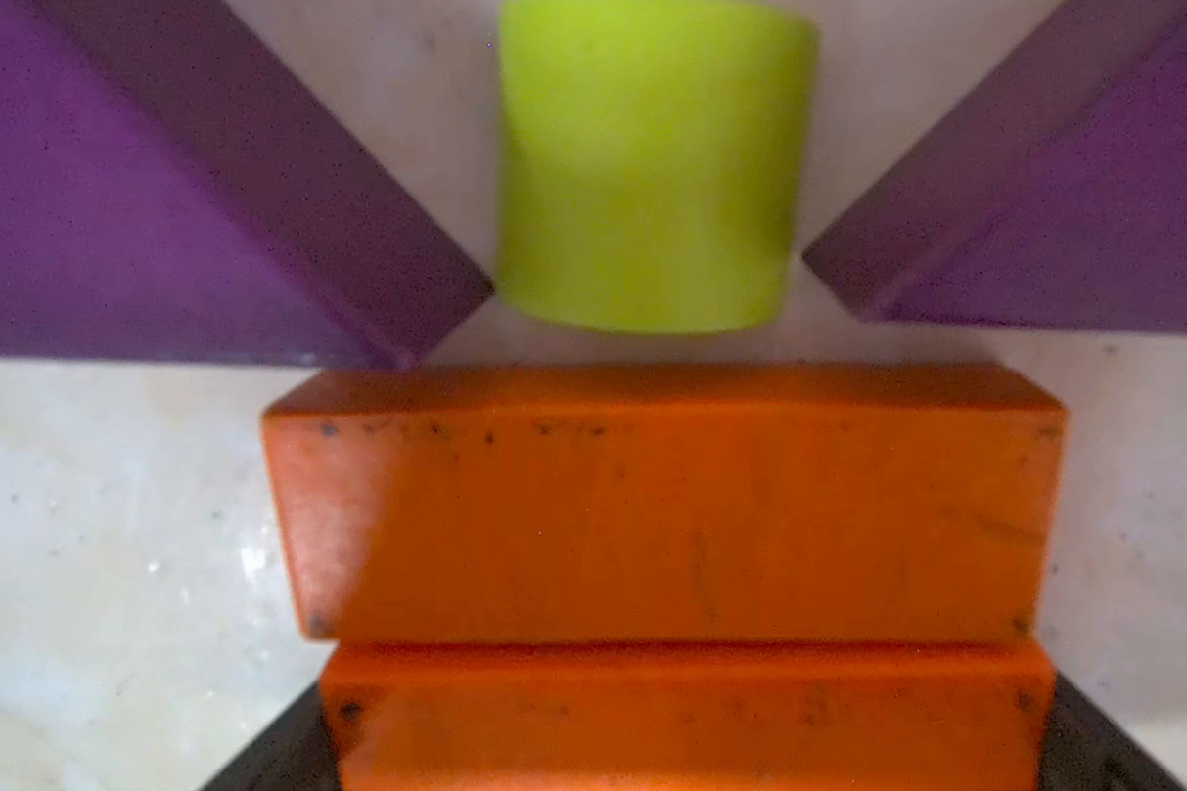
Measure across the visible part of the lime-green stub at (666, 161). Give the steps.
True size ≈ 3.3 cm
Edges: (498, 157), (803, 166)
Size in the image = √((803 − 498)² + (166 − 157)²) = 305 px
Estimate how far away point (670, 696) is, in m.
0.078
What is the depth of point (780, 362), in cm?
8.6
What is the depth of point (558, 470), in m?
0.074
